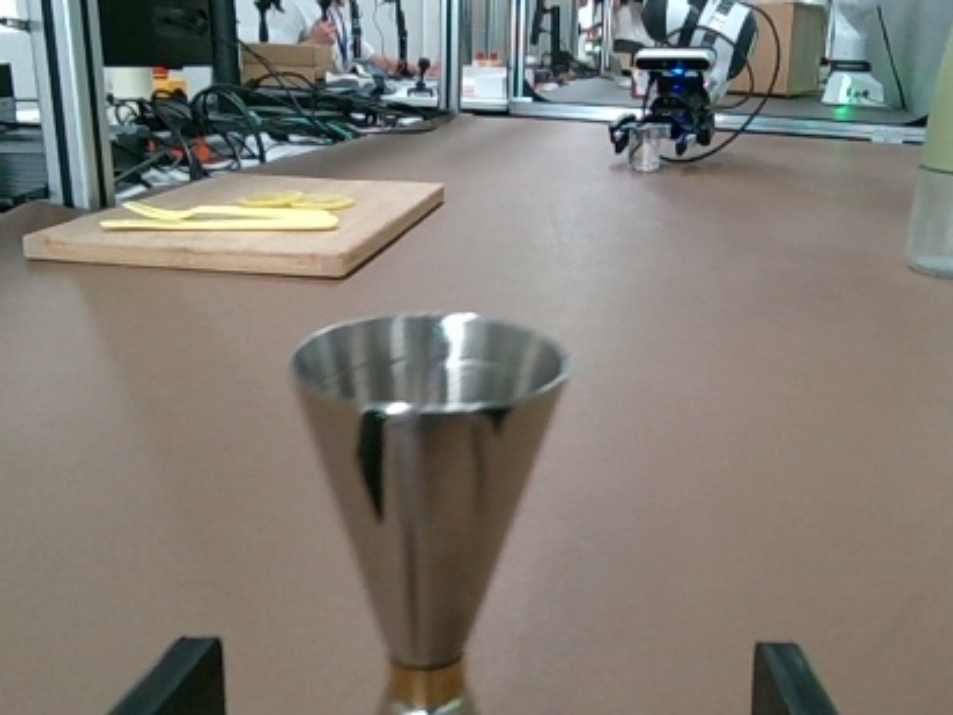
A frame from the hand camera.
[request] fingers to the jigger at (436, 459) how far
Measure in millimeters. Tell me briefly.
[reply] The gap between the jaw tips and the jigger at (436, 459) is about 51 millimeters.
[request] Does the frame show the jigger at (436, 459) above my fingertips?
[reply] Yes.
